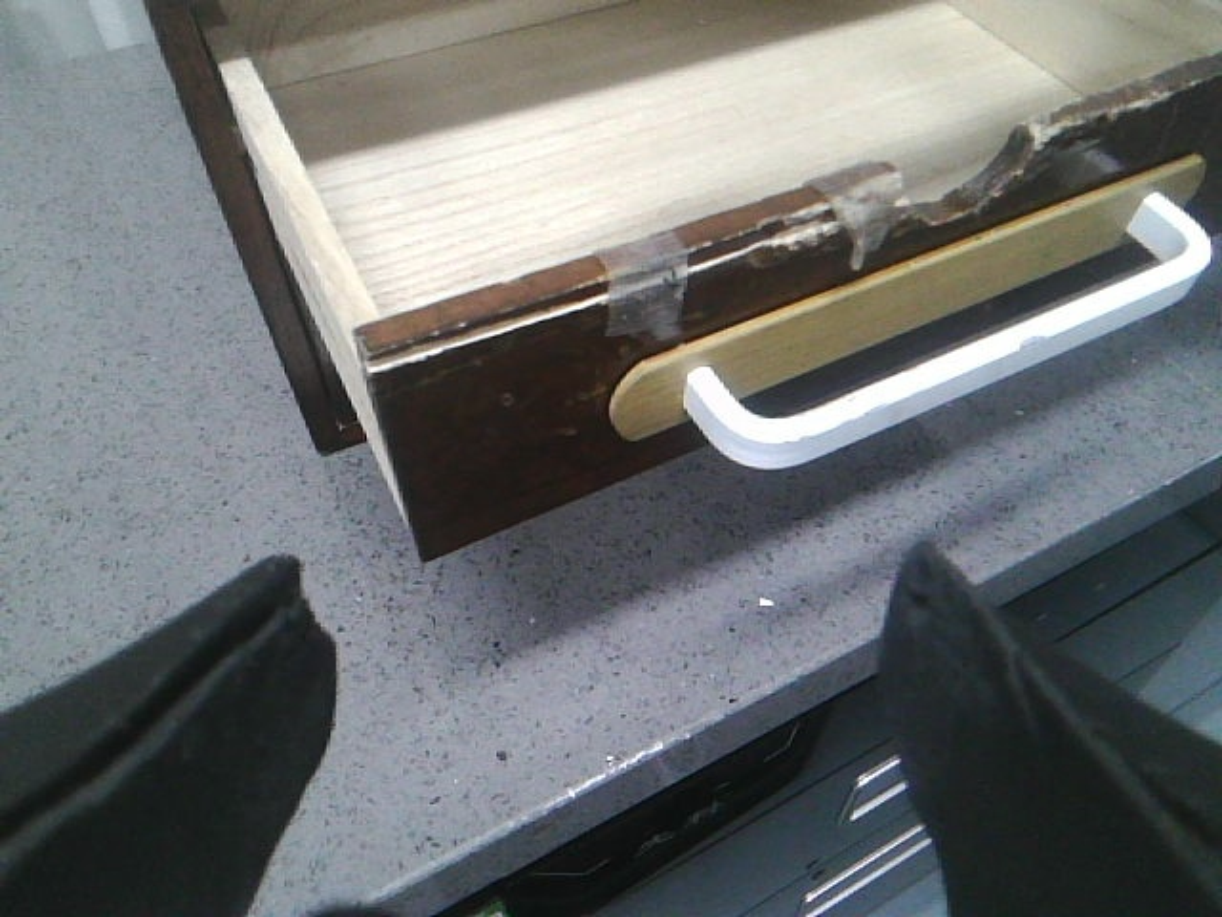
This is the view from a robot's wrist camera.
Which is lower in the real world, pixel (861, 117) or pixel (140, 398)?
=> Pixel (140, 398)
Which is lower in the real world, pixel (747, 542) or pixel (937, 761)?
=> Pixel (747, 542)
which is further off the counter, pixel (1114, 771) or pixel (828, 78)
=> Pixel (1114, 771)
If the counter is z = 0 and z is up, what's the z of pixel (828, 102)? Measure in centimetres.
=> 12.2 cm
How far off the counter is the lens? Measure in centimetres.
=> 31.8 cm
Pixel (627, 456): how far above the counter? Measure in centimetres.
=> 12.1 cm
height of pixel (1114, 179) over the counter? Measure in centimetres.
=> 16.0 cm
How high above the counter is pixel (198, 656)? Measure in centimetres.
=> 24.6 cm
